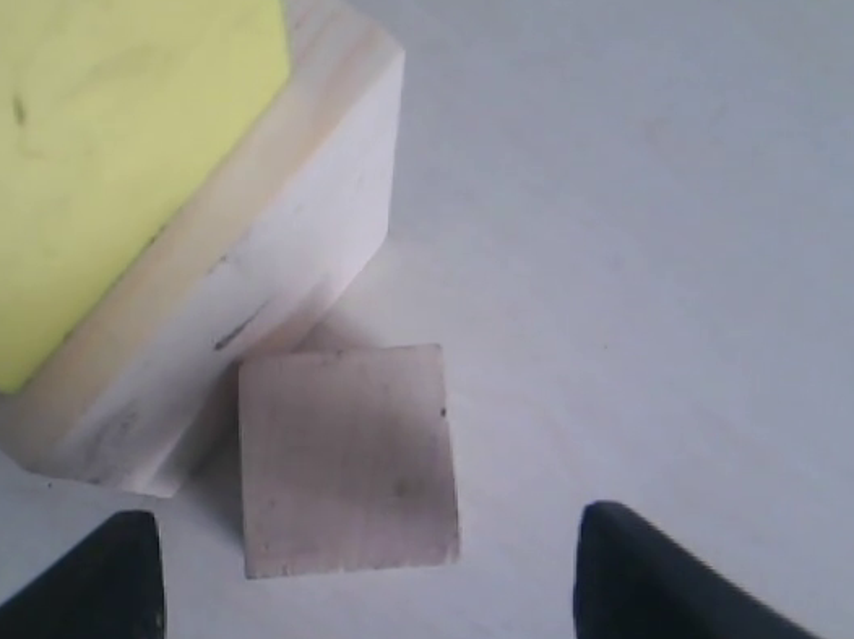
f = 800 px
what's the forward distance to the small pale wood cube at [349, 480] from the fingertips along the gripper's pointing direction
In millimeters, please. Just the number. 25
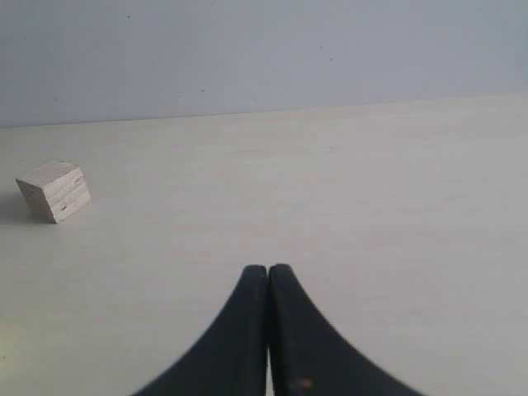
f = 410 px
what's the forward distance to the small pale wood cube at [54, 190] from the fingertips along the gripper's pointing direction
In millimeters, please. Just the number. 317
